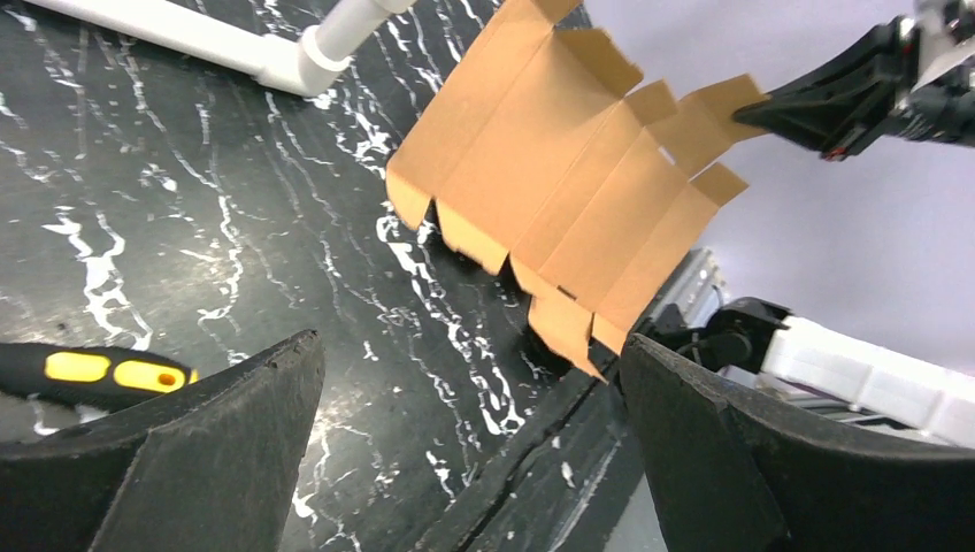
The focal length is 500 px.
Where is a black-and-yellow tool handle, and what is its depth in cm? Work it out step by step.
Position in the image: (106, 378)
Edge pixels: (96, 407), (100, 347)
Span in pixels = √((100 - 96)² + (407 - 347)²) = 60 px
Real span ≈ 2.8 cm
Depth = focal length × real span / span in pixels = 500 × 2.8 / 60 = 23.3 cm
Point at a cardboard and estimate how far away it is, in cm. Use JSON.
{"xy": [563, 167], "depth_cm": 45.6}
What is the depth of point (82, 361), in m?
0.224
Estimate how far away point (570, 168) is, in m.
0.459
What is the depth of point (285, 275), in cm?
32.7
